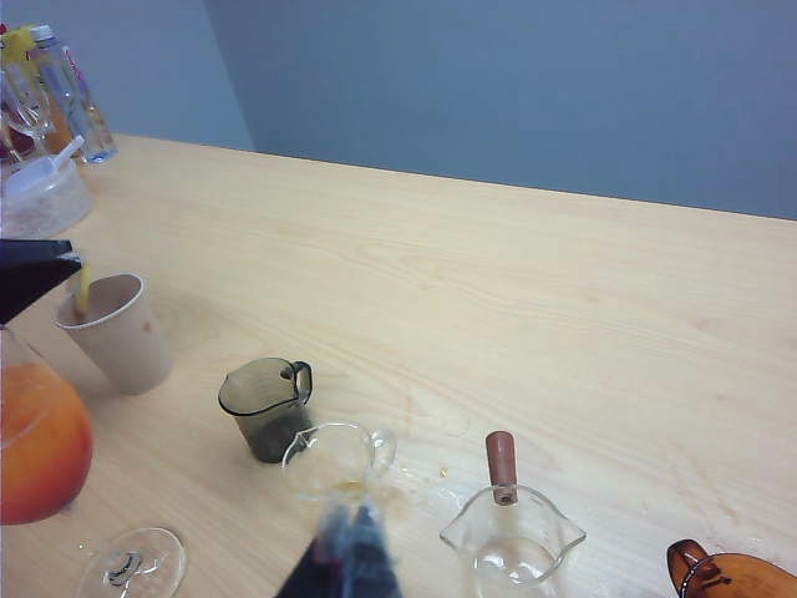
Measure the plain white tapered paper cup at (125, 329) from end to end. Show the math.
Physical size ~ 10.0 cm
Edges: (90, 292), (167, 373)
Size in pixels = sqrt((167 - 90)**2 + (373 - 292)**2) = 112 px
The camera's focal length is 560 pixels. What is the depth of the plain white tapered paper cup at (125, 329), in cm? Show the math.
Depth = focal length * physical size / size in pixels = 560 * 10.0 / 112 = 50.0 cm
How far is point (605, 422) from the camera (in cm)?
42.0
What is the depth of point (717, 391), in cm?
42.6
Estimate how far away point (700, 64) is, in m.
1.298
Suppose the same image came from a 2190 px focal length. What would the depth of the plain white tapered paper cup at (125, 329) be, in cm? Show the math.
Depth = focal length * physical size / size in pixels = 2190 * 10.0 / 112 = 195.5 cm
